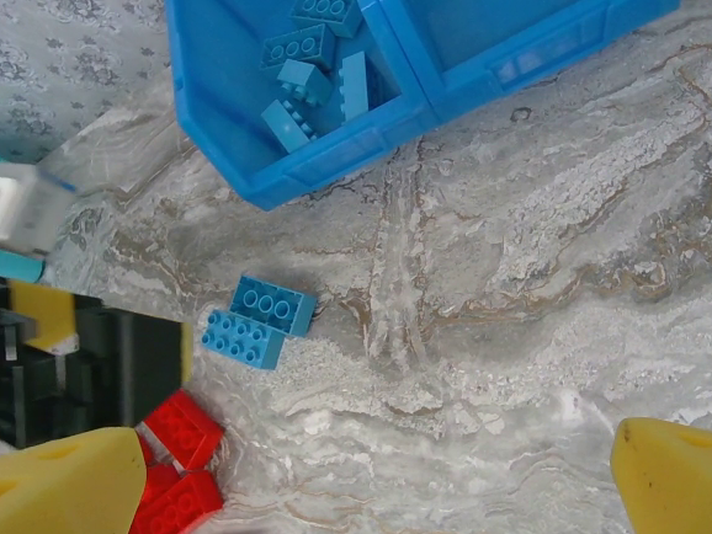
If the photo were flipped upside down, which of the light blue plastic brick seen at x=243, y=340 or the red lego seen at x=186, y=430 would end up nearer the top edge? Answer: The red lego
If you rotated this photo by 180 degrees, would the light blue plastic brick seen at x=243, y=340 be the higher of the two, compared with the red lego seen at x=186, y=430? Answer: No
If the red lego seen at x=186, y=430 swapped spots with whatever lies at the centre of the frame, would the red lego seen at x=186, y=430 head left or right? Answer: Right
